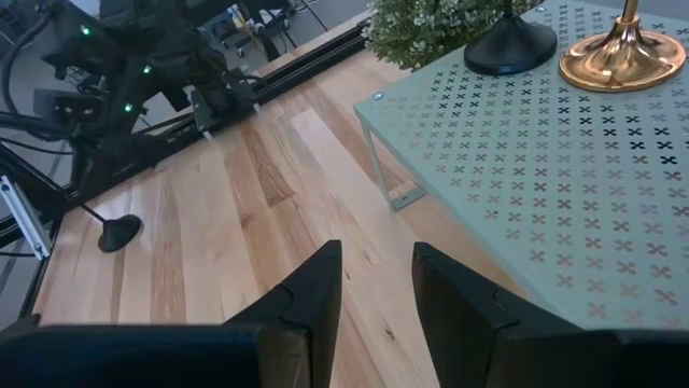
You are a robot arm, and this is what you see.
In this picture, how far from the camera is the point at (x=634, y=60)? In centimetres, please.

approximately 21.5 cm

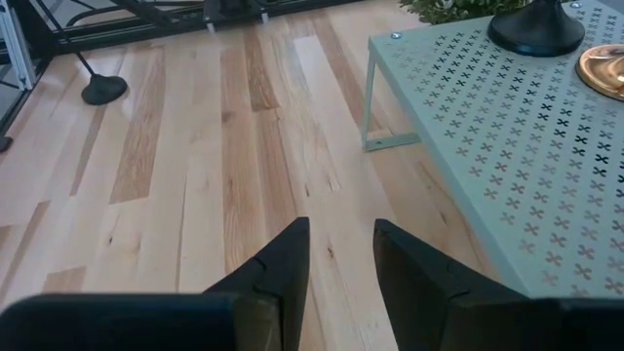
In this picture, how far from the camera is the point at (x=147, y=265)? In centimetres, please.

approximately 30.5 cm

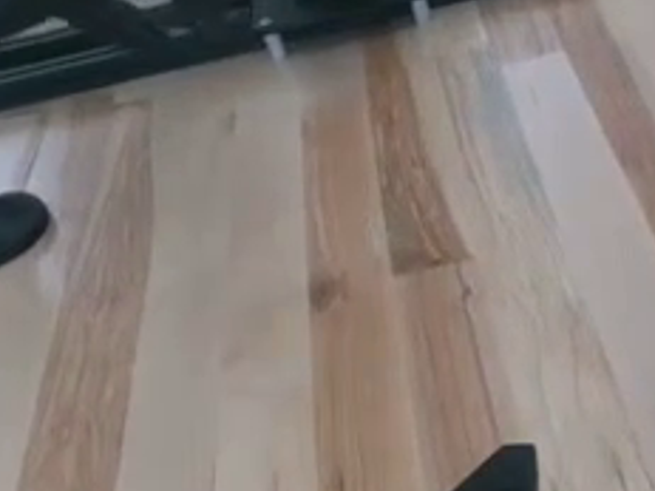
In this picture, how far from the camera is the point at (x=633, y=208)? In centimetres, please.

approximately 45.0 cm

